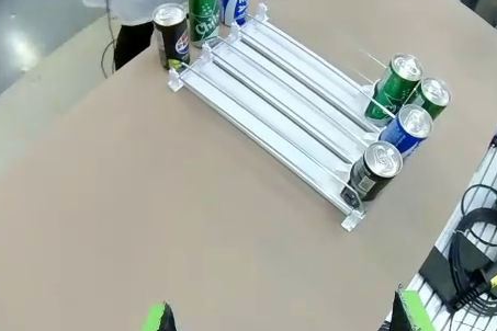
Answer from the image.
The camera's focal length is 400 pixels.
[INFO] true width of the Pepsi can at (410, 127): 5 cm
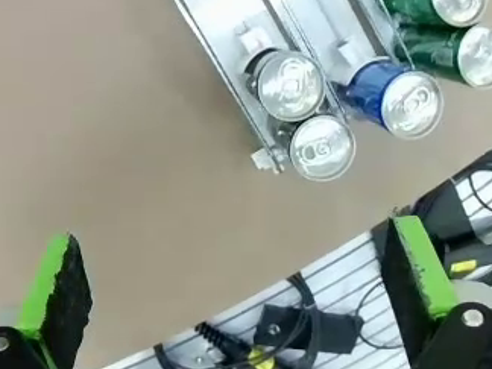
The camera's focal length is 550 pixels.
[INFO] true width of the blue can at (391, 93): 5 cm
